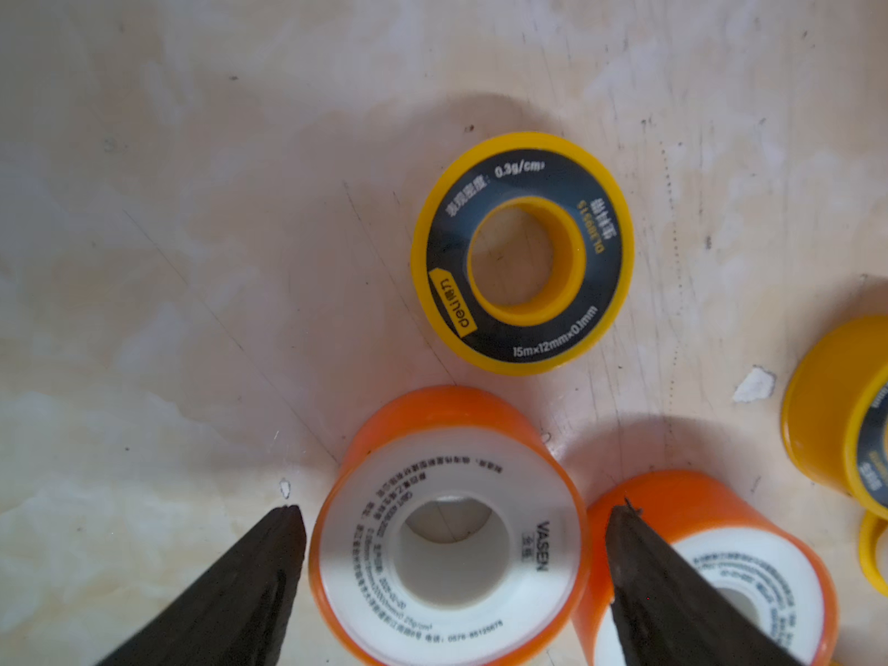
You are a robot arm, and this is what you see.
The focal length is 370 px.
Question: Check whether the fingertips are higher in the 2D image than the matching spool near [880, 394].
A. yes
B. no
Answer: B

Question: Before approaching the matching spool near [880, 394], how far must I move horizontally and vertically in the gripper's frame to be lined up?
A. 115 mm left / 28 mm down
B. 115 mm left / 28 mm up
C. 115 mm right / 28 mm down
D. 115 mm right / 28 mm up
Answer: D

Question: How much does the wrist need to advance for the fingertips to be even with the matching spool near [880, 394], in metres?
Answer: 0.017 m

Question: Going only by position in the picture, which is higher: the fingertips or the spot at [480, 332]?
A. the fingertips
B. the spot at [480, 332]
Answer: B

